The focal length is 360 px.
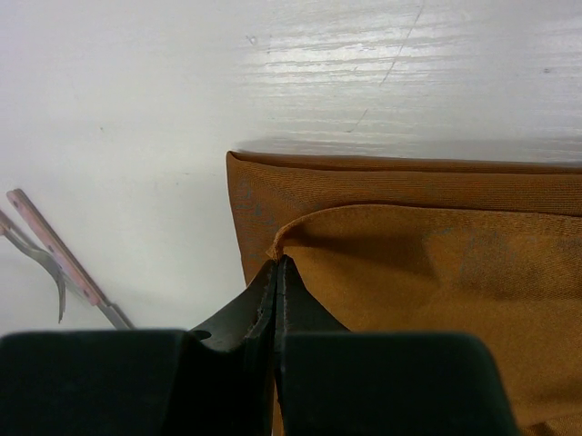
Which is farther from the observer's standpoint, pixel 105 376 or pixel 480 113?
pixel 480 113

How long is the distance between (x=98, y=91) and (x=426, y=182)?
0.18 m

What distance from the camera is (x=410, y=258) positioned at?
15.1cm

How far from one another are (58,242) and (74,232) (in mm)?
27

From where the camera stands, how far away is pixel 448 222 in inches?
5.40

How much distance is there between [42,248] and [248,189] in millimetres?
239

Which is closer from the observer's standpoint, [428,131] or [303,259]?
[428,131]

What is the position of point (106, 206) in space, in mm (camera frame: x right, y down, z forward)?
(-126, -9, 242)

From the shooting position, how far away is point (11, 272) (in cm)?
35.2

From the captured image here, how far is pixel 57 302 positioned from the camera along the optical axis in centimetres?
33.1

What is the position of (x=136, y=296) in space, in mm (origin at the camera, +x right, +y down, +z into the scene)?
(-117, 57, 268)

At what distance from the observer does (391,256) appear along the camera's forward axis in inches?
6.06

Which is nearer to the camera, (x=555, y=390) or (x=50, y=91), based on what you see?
(x=555, y=390)

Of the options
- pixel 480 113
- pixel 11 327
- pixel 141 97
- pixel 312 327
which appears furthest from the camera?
pixel 11 327

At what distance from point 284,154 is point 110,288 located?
199mm

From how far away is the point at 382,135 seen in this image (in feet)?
0.47

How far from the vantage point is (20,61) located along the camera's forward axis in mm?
224

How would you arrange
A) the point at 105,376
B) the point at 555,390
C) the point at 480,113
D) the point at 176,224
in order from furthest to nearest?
the point at 176,224 → the point at 555,390 → the point at 480,113 → the point at 105,376

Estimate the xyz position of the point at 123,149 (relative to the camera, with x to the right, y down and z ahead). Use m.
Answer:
(-0.101, -0.042, 0.213)

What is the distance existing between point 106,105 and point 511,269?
219 mm

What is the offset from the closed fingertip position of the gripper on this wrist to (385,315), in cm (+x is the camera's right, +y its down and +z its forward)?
(4.8, 2.5, 1.9)

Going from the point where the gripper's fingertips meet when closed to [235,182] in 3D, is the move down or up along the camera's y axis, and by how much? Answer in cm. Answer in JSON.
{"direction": "up", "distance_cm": 3.8}

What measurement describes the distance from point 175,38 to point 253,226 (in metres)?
0.10

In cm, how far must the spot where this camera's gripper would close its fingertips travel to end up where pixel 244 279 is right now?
6.5

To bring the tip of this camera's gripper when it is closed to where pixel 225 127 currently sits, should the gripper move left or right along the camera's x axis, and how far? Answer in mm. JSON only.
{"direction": "left", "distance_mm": 27}

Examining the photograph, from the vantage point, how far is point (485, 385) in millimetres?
31

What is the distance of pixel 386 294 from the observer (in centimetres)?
16.4
